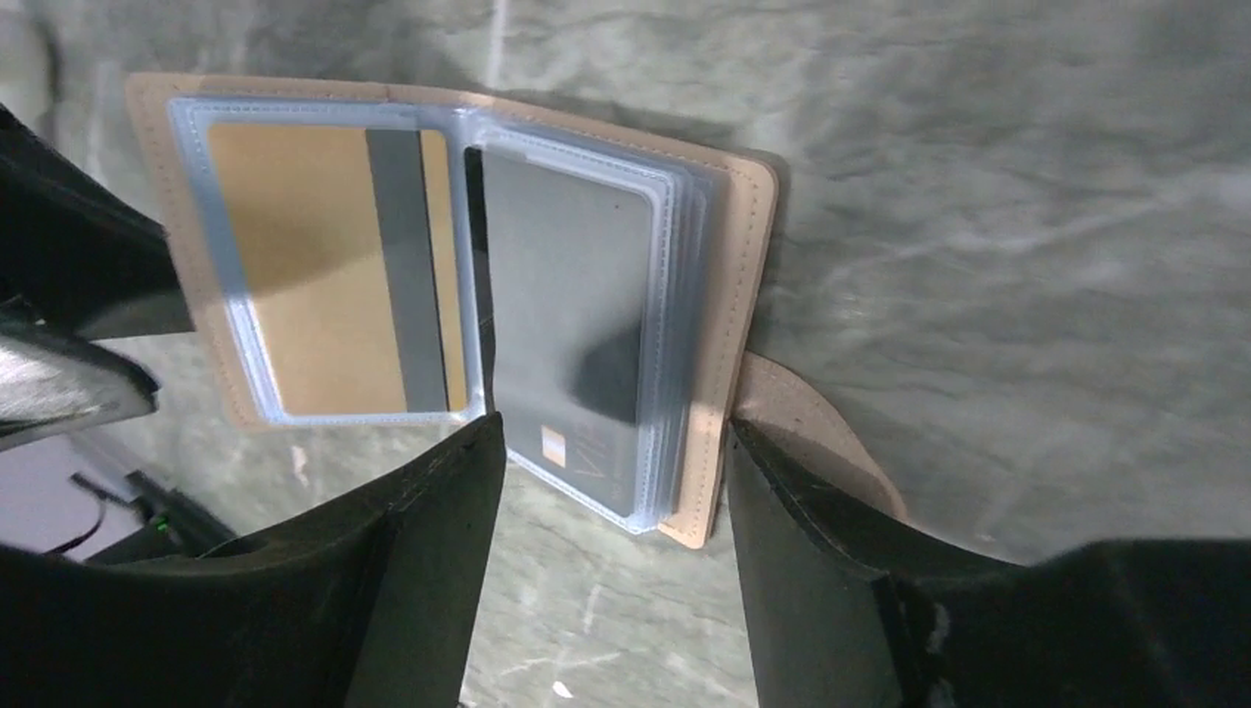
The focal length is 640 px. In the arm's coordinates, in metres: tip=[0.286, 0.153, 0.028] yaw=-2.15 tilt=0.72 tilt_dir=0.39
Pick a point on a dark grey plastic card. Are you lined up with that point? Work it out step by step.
Dark grey plastic card: pixel (567, 221)
Spot straight below the gripper: (622, 423)
Error right in the picture ≈ -0.013 m
Error up in the picture ≈ 0.048 m
Picture right, in the arm's axes = (cos(yaw), sin(yaw)) = (cos(-2.15), sin(-2.15)) = (-0.547, -0.837)
Picture up, in the arm's axes = (-sin(yaw), cos(yaw)) = (0.837, -0.547)
Move = error right * picture right + error up * picture up = -0.013 * (-0.547, -0.837) + 0.048 * (0.837, -0.547) = (0.047, -0.015) m
Target = tip + move = (0.286, 0.153) + (0.047, -0.015) = (0.333, 0.138) m
Distance to move = sqrt(0.047^2 + (-0.015)^2) = 0.049 m
Lined up (within 0.02 m)? 0.049 >= 0.02, so no
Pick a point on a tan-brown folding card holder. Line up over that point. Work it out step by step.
Tan-brown folding card holder: pixel (319, 272)
Spot straight below the gripper: (622, 423)
Error right in the picture ≈ -0.075 m
Error up in the picture ≈ 0.030 m
Picture right, in the arm's axes = (cos(yaw), sin(yaw)) = (cos(-2.15), sin(-2.15)) = (-0.547, -0.837)
Picture up, in the arm's axes = (-sin(yaw), cos(yaw)) = (0.837, -0.547)
Move = error right * picture right + error up * picture up = -0.075 * (-0.547, -0.837) + 0.030 * (0.837, -0.547) = (0.066, 0.046) m
Target = tip + move = (0.286, 0.153) + (0.066, 0.046) = (0.352, 0.199) m
Distance to move = sqrt(0.066^2 + 0.046^2) = 0.080 m
Already lined up (within 0.02 m)? 0.080 >= 0.02, so no
